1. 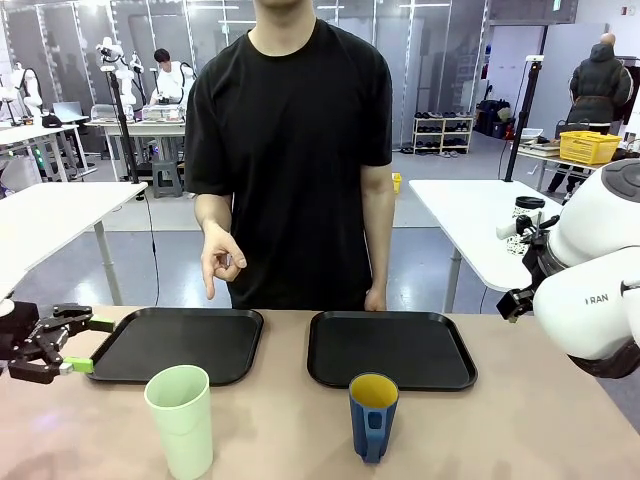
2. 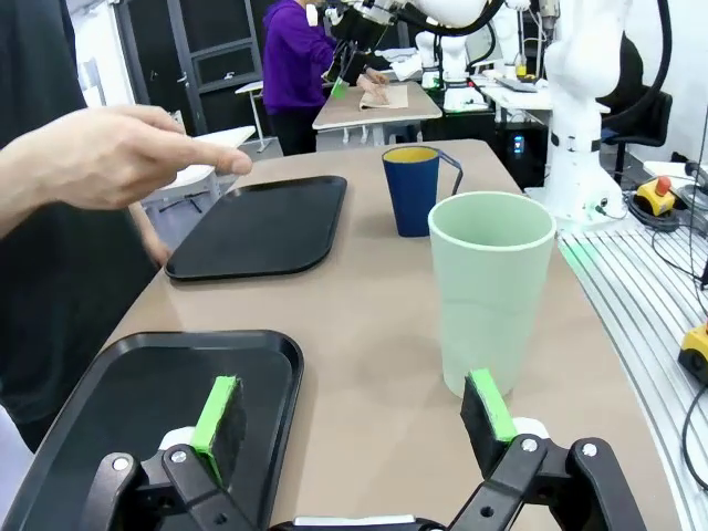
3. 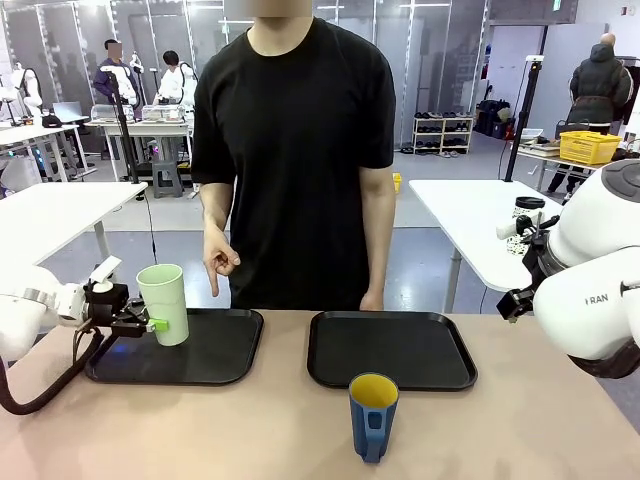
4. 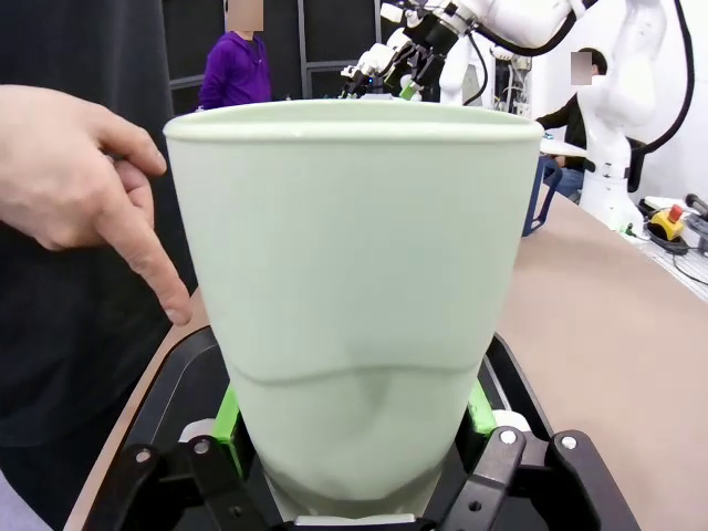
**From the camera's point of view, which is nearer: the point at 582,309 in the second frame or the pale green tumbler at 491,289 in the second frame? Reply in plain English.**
It's the pale green tumbler at 491,289 in the second frame.

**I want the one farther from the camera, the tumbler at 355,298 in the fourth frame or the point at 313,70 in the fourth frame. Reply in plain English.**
The point at 313,70 in the fourth frame, I'd say.

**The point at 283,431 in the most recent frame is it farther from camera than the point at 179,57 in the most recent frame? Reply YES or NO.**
NO

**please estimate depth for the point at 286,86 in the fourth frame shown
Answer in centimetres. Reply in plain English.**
Close to 402.4 centimeters.

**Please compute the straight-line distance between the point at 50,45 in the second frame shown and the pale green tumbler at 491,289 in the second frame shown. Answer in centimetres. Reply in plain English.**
roughly 59.0 centimeters

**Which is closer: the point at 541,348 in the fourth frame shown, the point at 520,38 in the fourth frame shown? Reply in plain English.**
The closer one is the point at 541,348 in the fourth frame shown.

